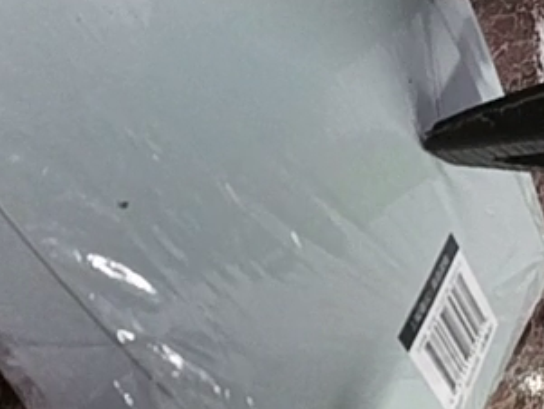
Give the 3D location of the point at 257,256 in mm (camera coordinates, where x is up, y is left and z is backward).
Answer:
(-9, 3, -109)

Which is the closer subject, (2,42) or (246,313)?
(2,42)

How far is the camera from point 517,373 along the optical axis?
0.690 feet

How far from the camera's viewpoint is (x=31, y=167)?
0.279ft

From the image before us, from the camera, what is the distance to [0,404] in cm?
12.3

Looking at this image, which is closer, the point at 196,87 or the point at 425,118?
the point at 196,87

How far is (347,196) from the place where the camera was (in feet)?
0.41

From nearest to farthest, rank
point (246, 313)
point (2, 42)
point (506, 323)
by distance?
point (2, 42), point (246, 313), point (506, 323)

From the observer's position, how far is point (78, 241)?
0.289 feet

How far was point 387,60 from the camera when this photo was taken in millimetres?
136

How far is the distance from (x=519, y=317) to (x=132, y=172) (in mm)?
129

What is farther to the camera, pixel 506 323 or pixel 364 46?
pixel 506 323

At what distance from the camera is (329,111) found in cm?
12.4

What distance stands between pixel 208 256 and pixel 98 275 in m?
0.02

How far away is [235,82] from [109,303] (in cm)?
4.6

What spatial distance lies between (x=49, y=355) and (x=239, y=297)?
1.40 inches

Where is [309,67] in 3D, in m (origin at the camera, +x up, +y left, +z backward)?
(0.027, -0.007, -0.121)

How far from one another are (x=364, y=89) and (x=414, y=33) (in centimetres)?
2.7

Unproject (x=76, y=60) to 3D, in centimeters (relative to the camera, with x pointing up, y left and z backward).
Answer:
(2.2, 3.1, -9.2)

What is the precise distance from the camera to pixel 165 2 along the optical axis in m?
0.10

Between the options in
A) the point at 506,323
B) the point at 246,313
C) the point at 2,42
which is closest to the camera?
the point at 2,42

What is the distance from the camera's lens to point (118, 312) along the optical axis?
0.294 feet
